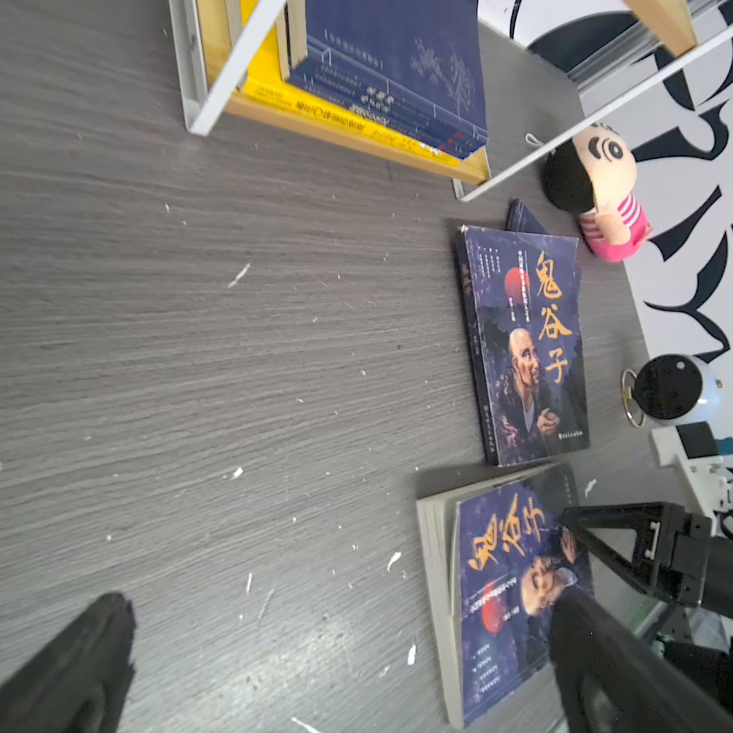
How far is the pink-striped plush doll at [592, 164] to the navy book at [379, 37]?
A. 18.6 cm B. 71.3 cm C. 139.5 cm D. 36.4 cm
D

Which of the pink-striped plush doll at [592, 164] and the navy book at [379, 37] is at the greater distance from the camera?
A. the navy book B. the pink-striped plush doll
B

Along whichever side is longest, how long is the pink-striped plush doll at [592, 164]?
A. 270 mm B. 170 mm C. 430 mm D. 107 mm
B

